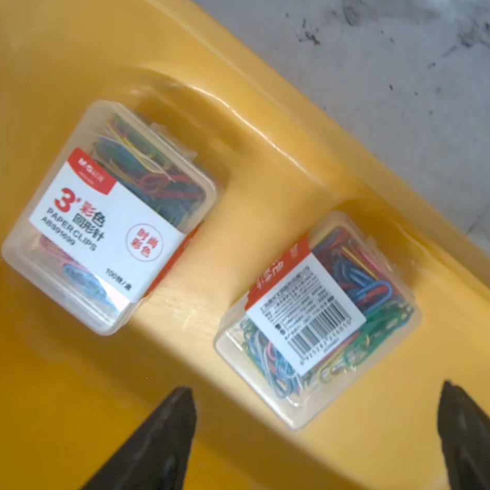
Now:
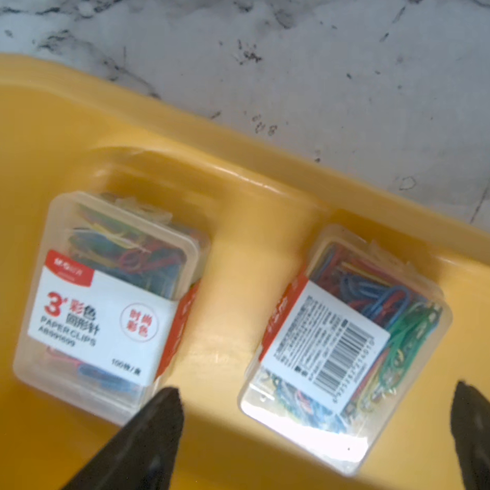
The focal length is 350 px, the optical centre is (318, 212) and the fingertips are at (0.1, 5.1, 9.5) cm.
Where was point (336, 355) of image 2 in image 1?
[315, 324]
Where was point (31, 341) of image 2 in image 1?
[29, 228]
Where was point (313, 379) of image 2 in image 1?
[288, 339]
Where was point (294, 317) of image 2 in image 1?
[289, 280]
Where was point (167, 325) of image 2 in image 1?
[169, 253]
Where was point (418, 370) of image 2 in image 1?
[380, 357]
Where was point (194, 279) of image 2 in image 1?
[202, 219]
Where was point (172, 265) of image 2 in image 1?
[191, 200]
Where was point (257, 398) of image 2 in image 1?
[227, 343]
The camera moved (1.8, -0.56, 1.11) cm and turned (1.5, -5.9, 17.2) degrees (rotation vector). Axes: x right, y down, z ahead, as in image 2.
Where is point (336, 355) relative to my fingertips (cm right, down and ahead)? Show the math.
Same point in image 1: (315, 324)
Lens distortion: small
With the camera's turn undone = (315, 324) rotated by (-1.5, 5.9, -17.2) degrees = (386, 326)
Disparity in x = 386 − 336 = 50 px
Pixels from centre = 386 − 318 = 68 px
Depth = (focal length × move right − pixels from centre × move ahead) ÷ disparity = (350 × 1.8 − 68 × 1.11) ÷ 50 = (630 − 75.48) ÷ 50 = 554.52 ÷ 50 = 11.1 cm
Right of the camera ≈ 0.6 cm
Down from the camera ≈ 4.2 cm
Offset = (right, down, depth) − fingertips = (0.6, 4.2, 11.1) − (0.1, 5.1, 9.5) = (0.5, -0.9, 1.6) cm
Between the fingers? no
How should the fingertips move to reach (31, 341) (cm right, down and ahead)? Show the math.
Same point in image 1: (29, 228)
Lens distortion: small
With the camera's turn undone = (29, 228) rotated by (-1.5, 5.9, -17.2) degrees = (101, 310)
Disparity in x = 101 − 31 = 70 px
Pixels from centre = 101 − 318 = -217 px
Depth = (focal length × move right − pixels from centre × move ahead) ÷ disparity = (350 × 1.8 − (-217) × 1.11) ÷ 70 = (630 − (-240.87)) ÷ 70 = 870.87 ÷ 70 = 12.4 cm
Right of the camera ≈ -10.2 cm
Down from the camera ≈ 4.3 cm
Offset = (right, down, depth) − fingertips = (-10.2, 4.3, 12.4) − (0.1, 5.1, 9.5) = (-10.3, -0.8, 2.9) cm
Between the fingers? no
